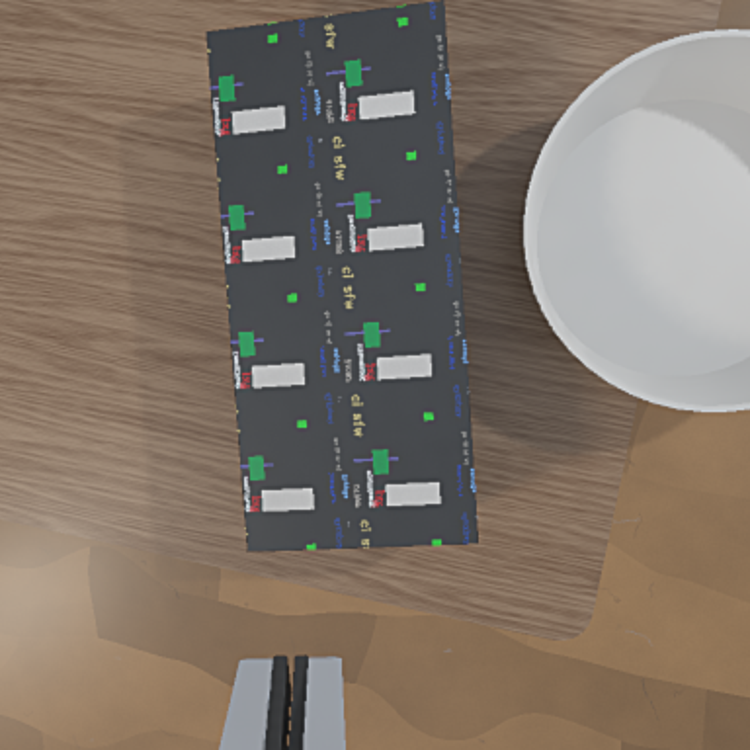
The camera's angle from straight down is 5 degrees.
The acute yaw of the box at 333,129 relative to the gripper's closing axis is 87 degrees.
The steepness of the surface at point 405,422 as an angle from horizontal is 0 degrees.
